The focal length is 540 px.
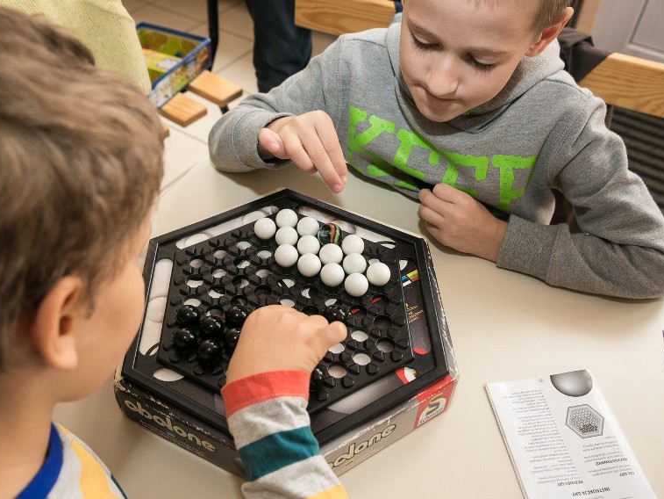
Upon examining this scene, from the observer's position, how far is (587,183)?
75 cm

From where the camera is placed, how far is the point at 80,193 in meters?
0.30

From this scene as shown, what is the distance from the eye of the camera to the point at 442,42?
2.18 ft

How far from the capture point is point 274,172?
881 millimetres

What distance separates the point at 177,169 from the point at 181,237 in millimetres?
1080

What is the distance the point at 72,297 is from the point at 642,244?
2.26 feet

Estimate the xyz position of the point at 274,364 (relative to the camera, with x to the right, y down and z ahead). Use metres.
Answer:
(-0.06, 0.11, 0.53)

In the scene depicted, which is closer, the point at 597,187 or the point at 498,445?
the point at 498,445

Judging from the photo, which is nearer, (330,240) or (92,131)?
(92,131)

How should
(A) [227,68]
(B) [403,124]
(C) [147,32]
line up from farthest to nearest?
(A) [227,68] → (C) [147,32] → (B) [403,124]

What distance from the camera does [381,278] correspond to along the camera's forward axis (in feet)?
2.14

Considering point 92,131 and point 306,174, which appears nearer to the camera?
point 92,131

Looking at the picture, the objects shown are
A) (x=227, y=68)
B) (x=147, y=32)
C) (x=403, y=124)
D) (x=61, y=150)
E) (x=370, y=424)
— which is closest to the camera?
(x=61, y=150)

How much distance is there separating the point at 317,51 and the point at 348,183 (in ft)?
4.88

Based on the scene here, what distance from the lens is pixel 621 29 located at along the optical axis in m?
1.95

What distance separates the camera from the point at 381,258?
690 mm

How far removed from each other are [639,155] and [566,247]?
1.30m

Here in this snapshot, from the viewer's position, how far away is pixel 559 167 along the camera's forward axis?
2.56 feet

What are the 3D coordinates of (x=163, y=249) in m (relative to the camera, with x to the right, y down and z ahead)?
(-0.21, 0.00, 0.68)

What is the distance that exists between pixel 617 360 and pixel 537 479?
202mm

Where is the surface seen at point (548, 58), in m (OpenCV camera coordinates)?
(0.32, -0.28, 0.80)

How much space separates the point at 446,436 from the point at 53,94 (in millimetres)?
491

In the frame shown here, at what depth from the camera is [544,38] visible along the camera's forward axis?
0.72 meters
